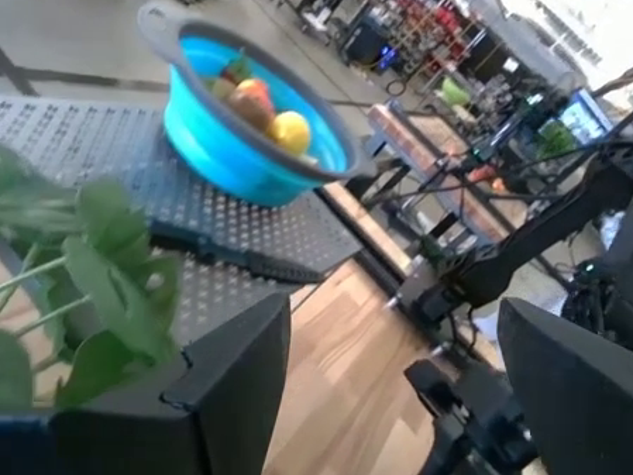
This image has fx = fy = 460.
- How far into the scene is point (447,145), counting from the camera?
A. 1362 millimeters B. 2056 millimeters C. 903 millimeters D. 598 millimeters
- B. 2056 millimeters
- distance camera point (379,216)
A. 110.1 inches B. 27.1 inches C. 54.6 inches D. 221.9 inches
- A. 110.1 inches
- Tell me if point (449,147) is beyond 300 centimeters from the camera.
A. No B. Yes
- A. No
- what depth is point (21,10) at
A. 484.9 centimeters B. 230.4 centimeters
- B. 230.4 centimeters
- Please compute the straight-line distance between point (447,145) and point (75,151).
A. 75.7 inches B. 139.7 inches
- A. 75.7 inches
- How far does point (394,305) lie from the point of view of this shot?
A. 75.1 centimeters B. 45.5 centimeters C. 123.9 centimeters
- A. 75.1 centimeters
